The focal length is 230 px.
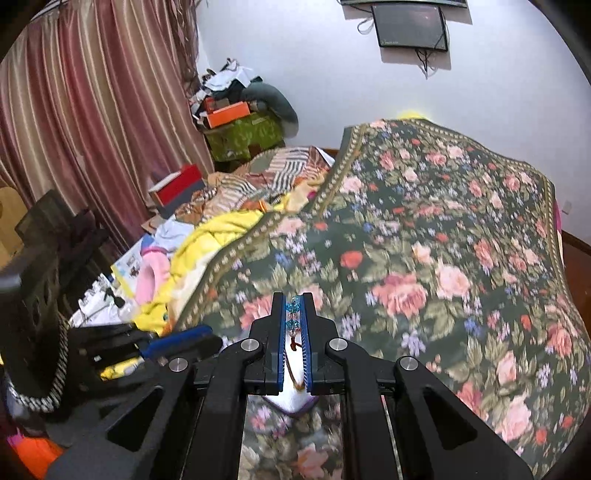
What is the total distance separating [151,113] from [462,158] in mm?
1885

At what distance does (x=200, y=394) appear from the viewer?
61 millimetres

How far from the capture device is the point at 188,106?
4.696ft

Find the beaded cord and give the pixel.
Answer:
[292, 314]

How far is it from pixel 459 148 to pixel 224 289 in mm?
726

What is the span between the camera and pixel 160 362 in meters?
0.113

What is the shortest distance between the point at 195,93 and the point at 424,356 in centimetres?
220.8

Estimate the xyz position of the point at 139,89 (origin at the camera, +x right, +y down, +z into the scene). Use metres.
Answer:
(-1.107, -1.155, 1.134)

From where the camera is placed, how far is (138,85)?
1.113 m

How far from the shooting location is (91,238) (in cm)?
101.0

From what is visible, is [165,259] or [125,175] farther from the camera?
[125,175]

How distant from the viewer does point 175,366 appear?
6.1 cm

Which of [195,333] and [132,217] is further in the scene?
[132,217]

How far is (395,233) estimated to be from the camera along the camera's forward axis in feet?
1.027

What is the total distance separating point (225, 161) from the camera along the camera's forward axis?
1.642 metres

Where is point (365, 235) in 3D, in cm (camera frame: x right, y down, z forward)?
(10.8, -1.3, 30.8)

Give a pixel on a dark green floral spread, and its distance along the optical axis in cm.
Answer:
(443, 259), 24.6 cm

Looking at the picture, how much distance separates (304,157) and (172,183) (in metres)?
0.670

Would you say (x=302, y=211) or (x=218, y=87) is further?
(x=218, y=87)
